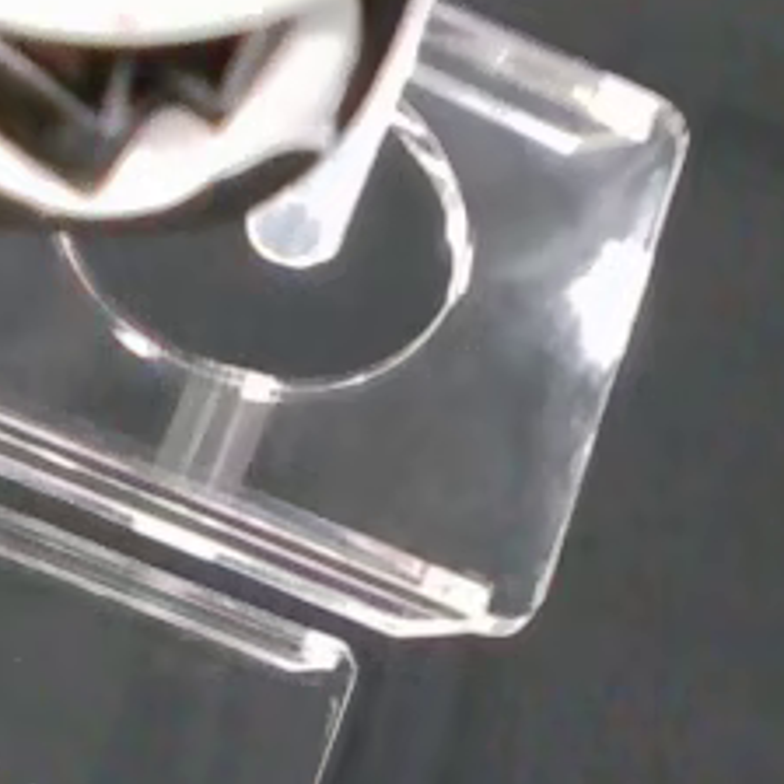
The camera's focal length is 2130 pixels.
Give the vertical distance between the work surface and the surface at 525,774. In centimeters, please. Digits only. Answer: 0.0
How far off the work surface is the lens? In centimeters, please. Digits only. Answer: 37.5
